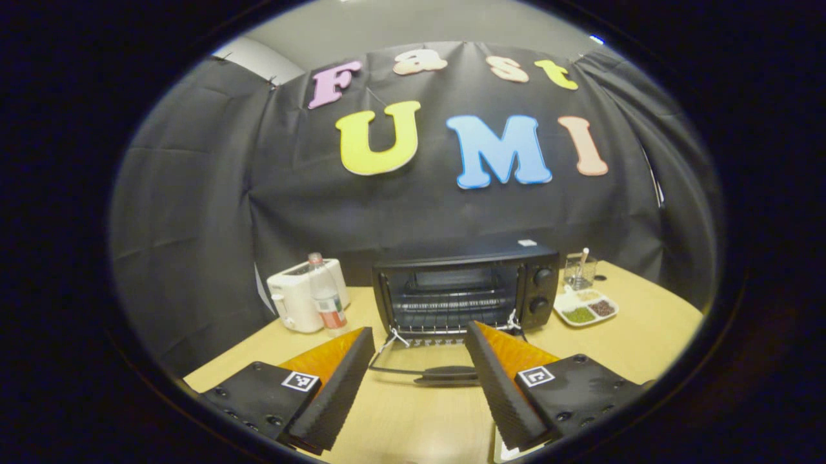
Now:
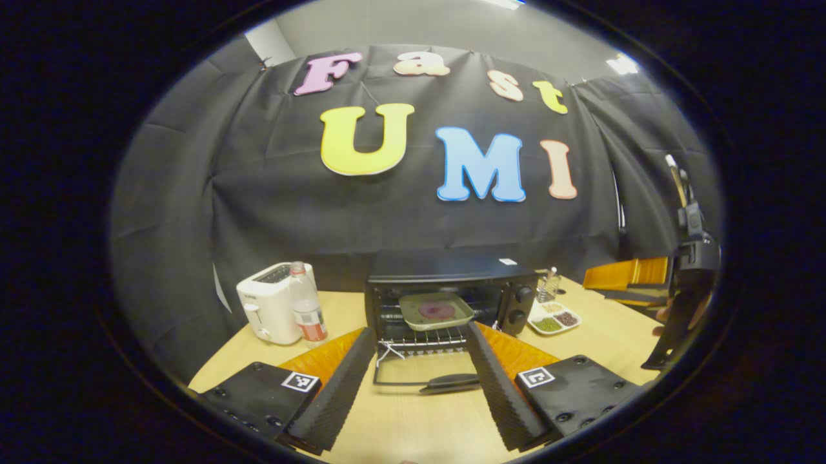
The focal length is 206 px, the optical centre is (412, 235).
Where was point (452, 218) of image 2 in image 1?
[475, 206]
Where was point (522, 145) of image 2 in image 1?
[538, 125]
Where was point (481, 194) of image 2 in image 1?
[504, 179]
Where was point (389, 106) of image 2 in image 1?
[396, 106]
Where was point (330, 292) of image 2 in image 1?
[363, 287]
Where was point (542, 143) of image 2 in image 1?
[559, 120]
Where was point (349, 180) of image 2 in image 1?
[370, 179]
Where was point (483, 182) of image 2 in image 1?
[503, 165]
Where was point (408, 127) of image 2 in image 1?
[417, 123]
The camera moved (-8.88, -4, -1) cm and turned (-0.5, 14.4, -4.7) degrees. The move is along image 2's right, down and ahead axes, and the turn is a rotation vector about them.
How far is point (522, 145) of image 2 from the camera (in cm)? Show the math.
Match in image 1: (538, 125)
Lens distortion: too large to triangulate
Depth ≈ 70.5 cm
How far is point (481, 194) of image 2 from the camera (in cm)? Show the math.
Match in image 1: (504, 179)
Lens distortion: too large to triangulate
Depth ≈ 69.9 cm
